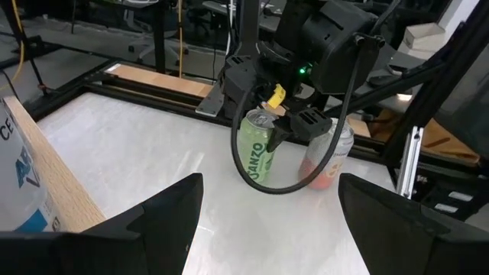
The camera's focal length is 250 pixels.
How far in the gripper's pointing direction does the green canned beverage at column 260, row 153 lie beyond the fingertips? Give it in cm. Round it.

29cm

